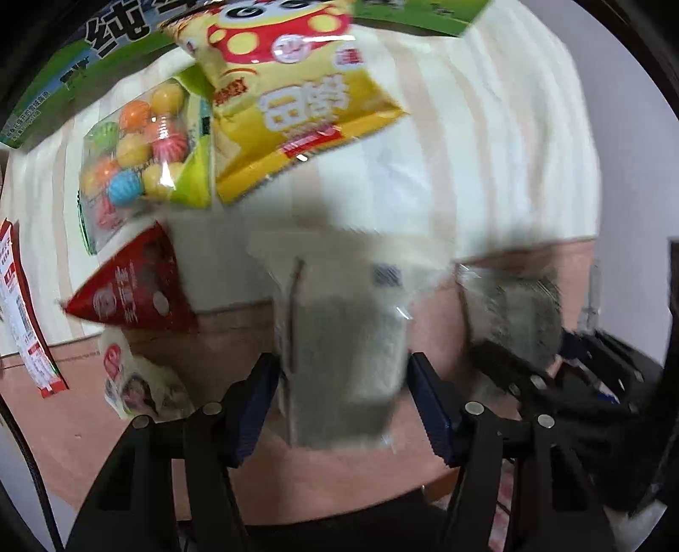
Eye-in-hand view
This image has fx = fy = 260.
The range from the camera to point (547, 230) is 0.142 m.
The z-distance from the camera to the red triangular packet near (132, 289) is 0.088 m.
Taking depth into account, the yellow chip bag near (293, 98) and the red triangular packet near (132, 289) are 0.104 m apart.
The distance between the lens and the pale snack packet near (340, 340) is 0.093 m.
